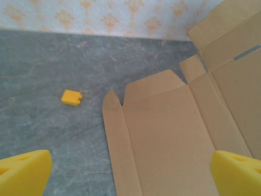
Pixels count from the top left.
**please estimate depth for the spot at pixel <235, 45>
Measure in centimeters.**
about 29 centimeters

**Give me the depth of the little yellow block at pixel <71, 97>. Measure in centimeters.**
about 39 centimeters

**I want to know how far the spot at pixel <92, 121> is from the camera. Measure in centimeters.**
about 39 centimeters

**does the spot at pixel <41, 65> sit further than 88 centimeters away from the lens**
no

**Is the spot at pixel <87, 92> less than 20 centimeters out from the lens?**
no

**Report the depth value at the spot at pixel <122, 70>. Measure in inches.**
about 19 inches

